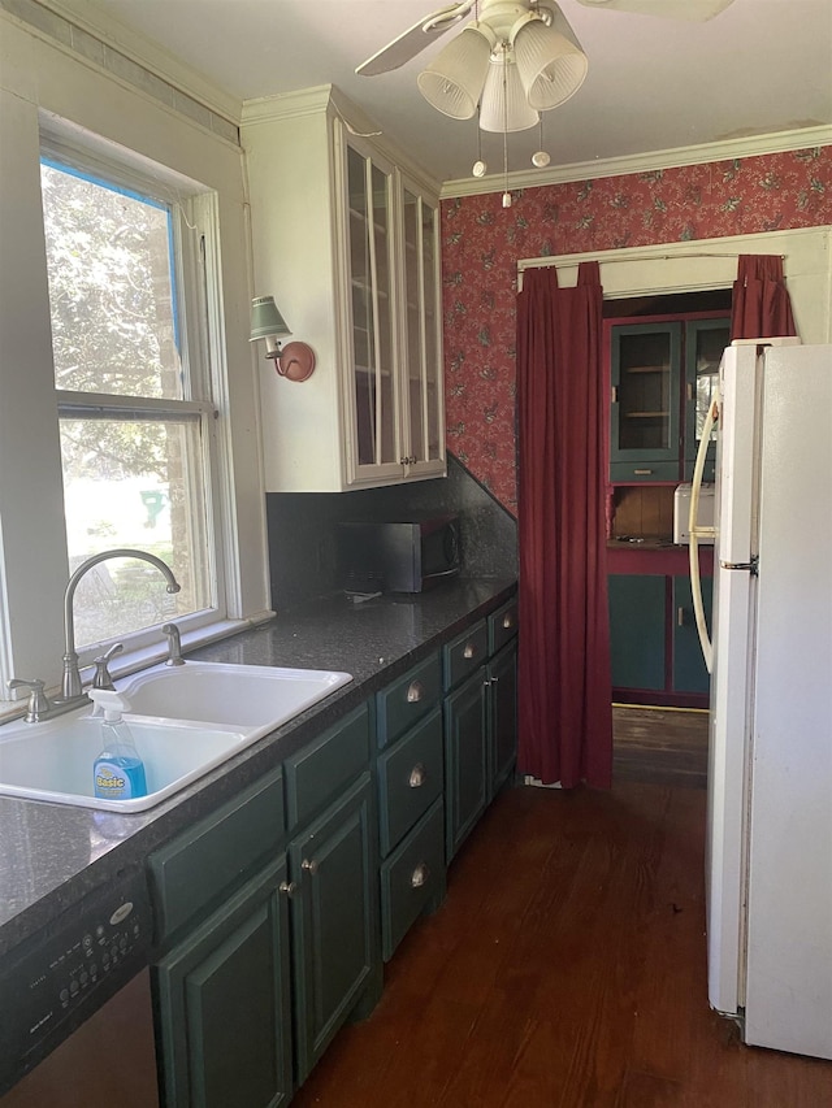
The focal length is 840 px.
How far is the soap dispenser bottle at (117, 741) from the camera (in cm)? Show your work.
Edges: (113, 690), (117, 801)
Physical span ≈ 19.9 cm
Span in the image = sqrt((117 - 113)^2 + (801 - 690)^2) = 111 px
Distance from the camera = focal length * physical span / span in the image = 840 * 19.9 / 111 = 150.6 cm
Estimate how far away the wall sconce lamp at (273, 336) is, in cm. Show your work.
Edges: (251, 301), (310, 378)
Physical span ≈ 28.6 cm
Span in the image = sqrt((310 - 251)^2 + (378 - 301)^2) = 97 px
Distance from the camera = focal length * physical span / span in the image = 840 * 28.6 / 97 = 247.7 cm
